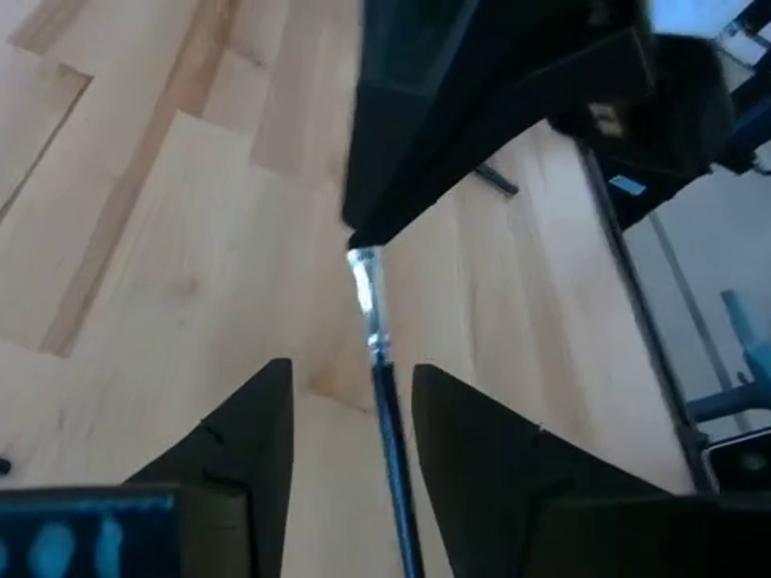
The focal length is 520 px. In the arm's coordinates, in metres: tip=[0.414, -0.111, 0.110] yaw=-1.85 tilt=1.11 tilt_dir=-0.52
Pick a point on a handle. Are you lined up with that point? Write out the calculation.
Handle: pixel (387, 400)
Spot straight below the gripper: (228, 512)
Gap right in the picture: about 0.016 m
Gap up in the picture: about 0.007 m
Picture right, in the arm's axes = (cos(yaw), sin(yaw)) = (cos(-1.85), sin(-1.85)) = (-0.276, -0.961)
Picture up, in the arm's axes = (-sin(yaw), cos(yaw)) = (0.961, -0.276)
Move = gap right * picture right + gap up * picture up = 0.016 * (-0.276, -0.961) + 0.007 * (0.961, -0.276) = (0.002, -0.017) m
New position = tip + move = (0.414, -0.111) + (0.002, -0.017) = (0.416, -0.128) m
Length of the move = sqrt(0.002^2 + (-0.017)^2) = 0.017 m
Lined up (within 0.02 m)? 0.017 < 0.02, so yes
